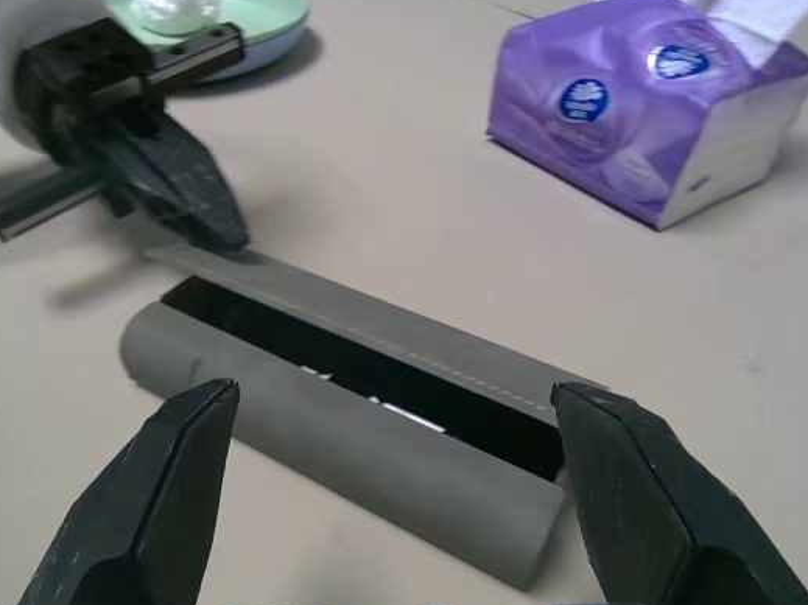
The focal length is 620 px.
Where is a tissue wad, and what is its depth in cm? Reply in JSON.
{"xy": [623, 92], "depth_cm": 27.7}
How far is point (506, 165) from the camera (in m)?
0.34
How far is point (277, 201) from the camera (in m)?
0.31
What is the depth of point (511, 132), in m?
0.34
